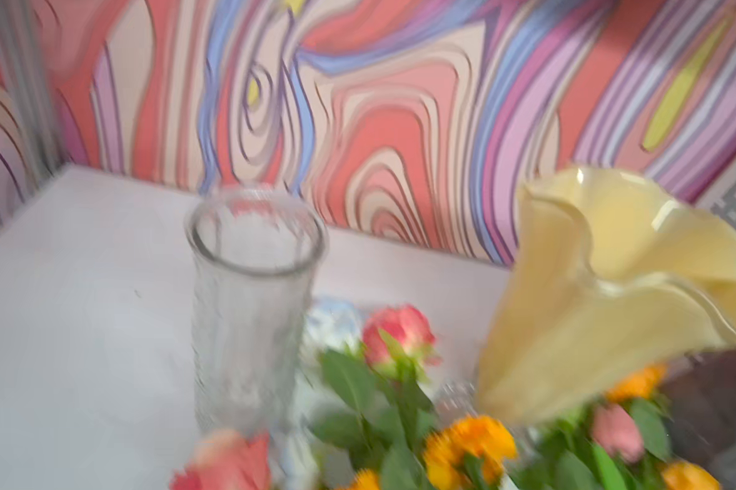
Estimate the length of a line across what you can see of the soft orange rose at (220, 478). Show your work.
Physical size ≈ 5.5 cm
Edges: (181, 473), (270, 486)
Apparent size = √((270 − 181)² + (486 − 473)²) = 90 px
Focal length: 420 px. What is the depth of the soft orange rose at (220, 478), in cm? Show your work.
Depth = focal length × physical size ÷ apparent size = 420 × 5.5 ÷ 90 = 25.7 cm
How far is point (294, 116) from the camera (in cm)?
52.6
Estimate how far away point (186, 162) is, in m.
0.577
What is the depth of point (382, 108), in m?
0.510
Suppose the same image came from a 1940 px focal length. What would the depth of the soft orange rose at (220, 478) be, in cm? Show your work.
Depth = focal length × physical size ÷ apparent size = 1940 × 5.5 ÷ 90 = 118.6 cm
